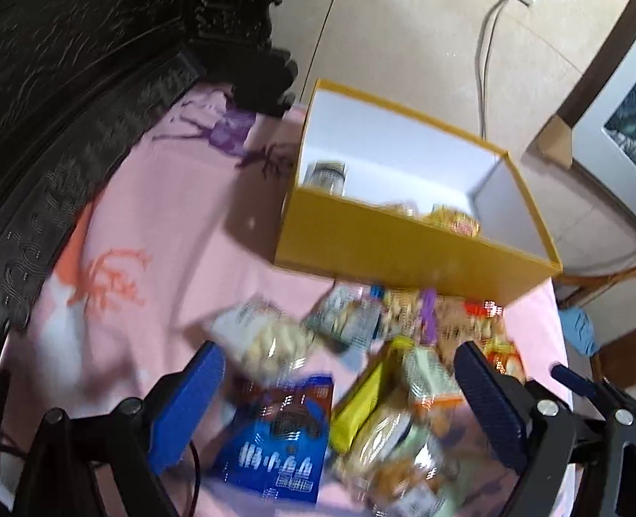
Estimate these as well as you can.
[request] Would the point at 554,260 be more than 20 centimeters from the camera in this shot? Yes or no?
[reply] yes
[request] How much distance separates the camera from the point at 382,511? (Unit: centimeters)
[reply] 18.8
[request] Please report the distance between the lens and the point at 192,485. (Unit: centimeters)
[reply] 18.2
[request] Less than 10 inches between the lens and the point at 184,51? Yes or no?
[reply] no
